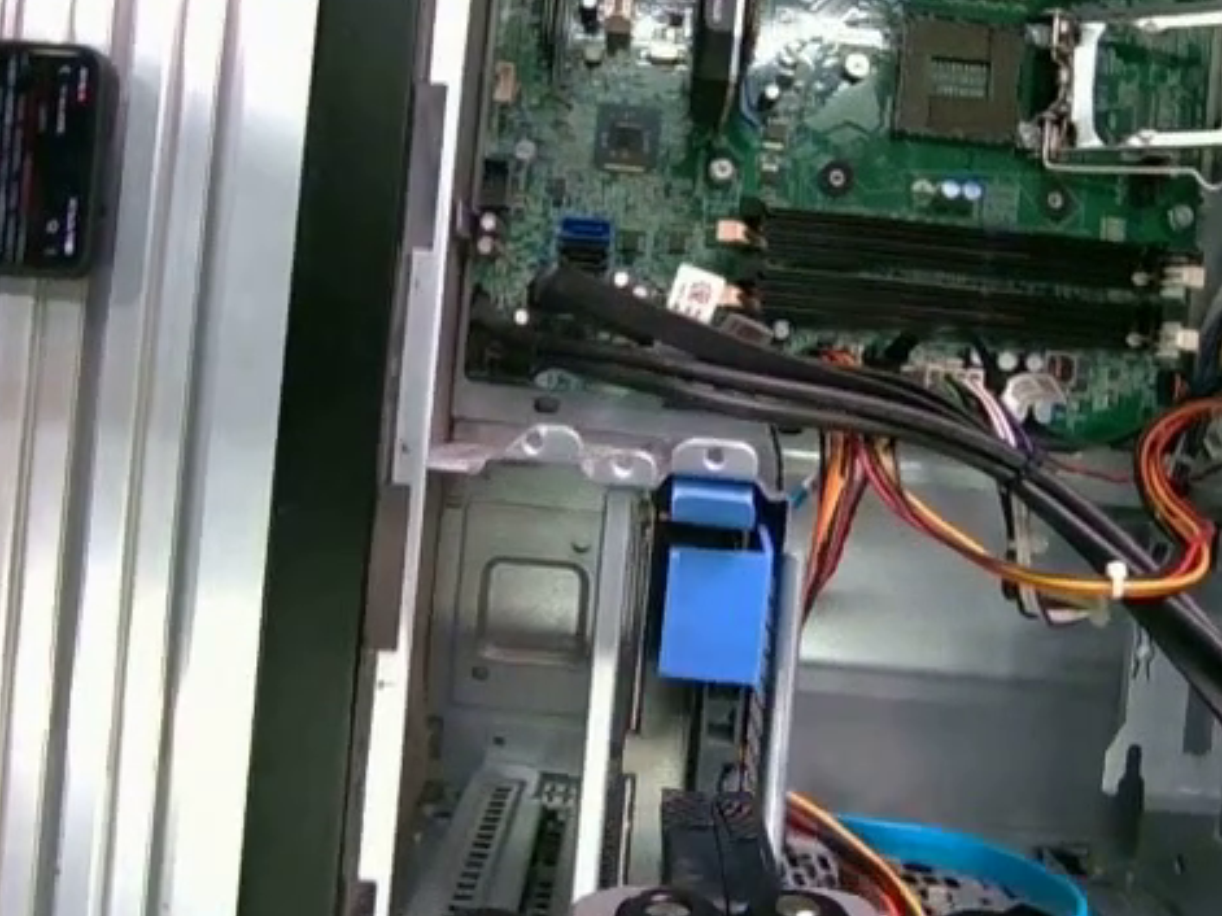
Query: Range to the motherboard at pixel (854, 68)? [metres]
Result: 0.344 metres.
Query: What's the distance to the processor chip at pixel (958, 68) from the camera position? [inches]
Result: 13.6 inches.
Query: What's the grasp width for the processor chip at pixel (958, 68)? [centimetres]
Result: 4.0 centimetres.
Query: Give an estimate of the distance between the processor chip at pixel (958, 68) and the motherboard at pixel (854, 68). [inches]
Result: 1.4 inches.
